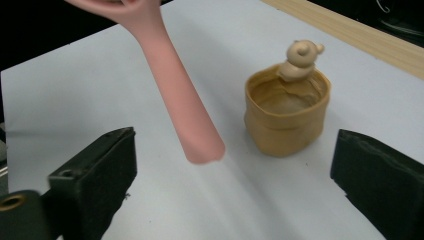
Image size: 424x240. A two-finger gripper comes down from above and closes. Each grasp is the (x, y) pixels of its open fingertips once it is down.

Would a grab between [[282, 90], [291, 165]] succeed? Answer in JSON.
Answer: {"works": false, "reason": "finger_hits_object"}

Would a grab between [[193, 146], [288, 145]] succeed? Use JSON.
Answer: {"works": false, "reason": "slips"}

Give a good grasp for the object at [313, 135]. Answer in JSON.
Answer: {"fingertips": [[239, 82], [338, 98]]}

